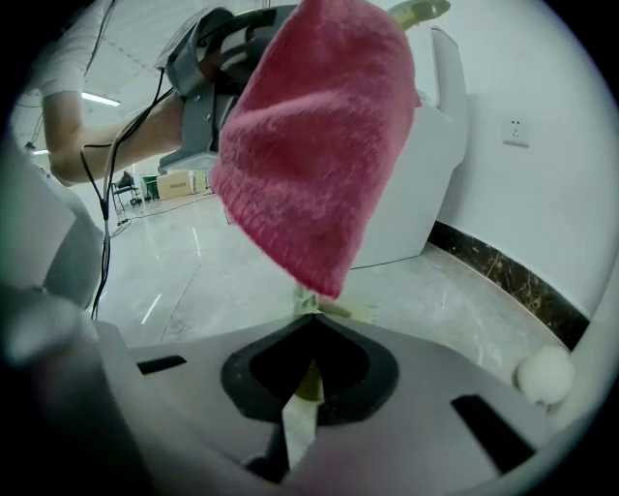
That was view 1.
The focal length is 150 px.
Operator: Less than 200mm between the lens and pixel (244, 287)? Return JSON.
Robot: {"result": false}
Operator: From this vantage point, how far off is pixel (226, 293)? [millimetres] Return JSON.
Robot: {"result_mm": 267}
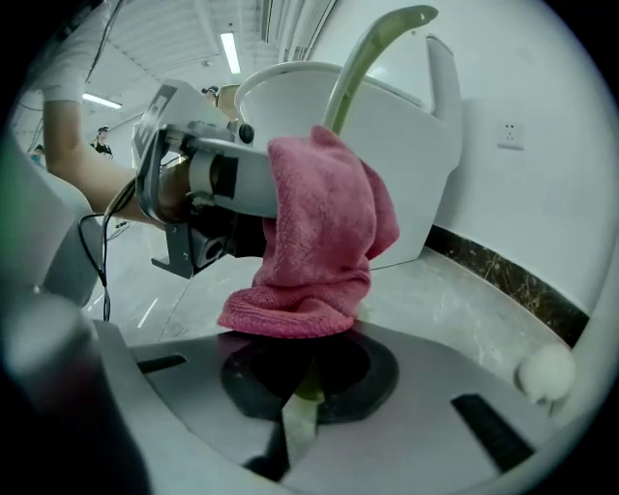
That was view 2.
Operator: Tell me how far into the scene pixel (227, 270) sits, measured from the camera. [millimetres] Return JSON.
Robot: {"result_mm": 347}
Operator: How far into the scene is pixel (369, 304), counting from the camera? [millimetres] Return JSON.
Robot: {"result_mm": 270}
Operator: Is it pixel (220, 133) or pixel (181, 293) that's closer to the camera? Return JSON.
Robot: {"result": "pixel (220, 133)"}
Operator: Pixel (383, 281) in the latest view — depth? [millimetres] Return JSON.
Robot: {"result_mm": 336}
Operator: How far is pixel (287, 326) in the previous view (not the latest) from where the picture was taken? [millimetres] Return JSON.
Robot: {"result_mm": 89}
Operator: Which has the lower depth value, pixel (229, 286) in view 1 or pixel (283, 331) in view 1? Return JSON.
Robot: {"result": "pixel (283, 331) in view 1"}
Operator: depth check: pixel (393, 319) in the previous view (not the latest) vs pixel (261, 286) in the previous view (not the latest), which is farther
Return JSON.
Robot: {"result": "pixel (261, 286) in the previous view (not the latest)"}
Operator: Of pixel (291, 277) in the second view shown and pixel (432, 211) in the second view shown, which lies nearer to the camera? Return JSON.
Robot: {"result": "pixel (291, 277) in the second view shown"}
